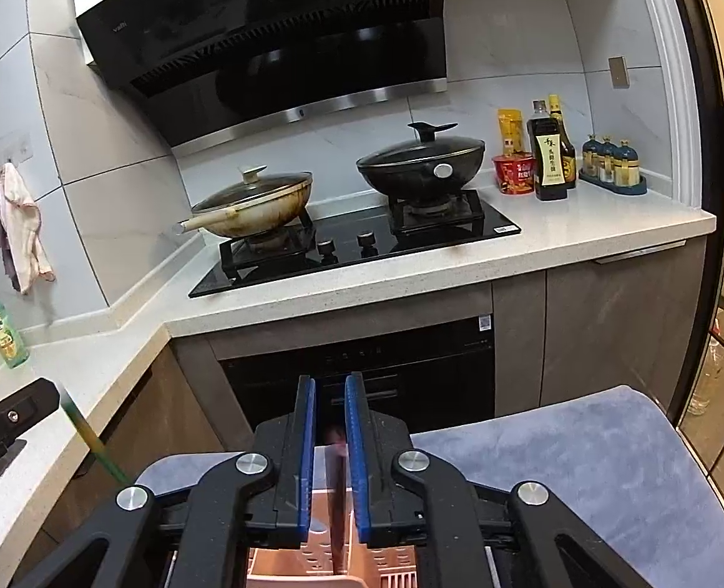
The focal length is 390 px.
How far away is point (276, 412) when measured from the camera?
874 mm

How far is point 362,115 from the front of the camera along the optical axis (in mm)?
1121

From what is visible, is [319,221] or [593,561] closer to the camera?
[593,561]

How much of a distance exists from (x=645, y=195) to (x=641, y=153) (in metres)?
0.147

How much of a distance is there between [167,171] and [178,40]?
487 millimetres

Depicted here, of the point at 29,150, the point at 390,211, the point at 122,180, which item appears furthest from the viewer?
the point at 390,211

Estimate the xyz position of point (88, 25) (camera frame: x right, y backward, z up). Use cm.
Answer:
(-66.6, -60.8, 68.5)

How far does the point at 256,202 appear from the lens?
32.34 inches

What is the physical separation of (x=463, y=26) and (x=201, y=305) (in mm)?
1132

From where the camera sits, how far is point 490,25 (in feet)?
3.226

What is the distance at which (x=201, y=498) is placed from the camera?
60mm

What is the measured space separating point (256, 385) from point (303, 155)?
0.736m

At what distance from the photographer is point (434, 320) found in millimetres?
759

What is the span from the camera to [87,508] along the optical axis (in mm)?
420

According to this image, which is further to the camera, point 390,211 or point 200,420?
point 390,211

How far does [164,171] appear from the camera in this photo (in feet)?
3.531

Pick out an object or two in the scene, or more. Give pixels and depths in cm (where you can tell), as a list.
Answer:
- black stove (357, 248): 87.3 cm
- thin dark utensil (339, 498)
- black pan (420, 164): 78.8 cm
- tan pan (258, 205): 82.8 cm

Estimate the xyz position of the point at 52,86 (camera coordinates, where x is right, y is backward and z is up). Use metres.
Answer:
(-0.691, -0.569, 0.479)
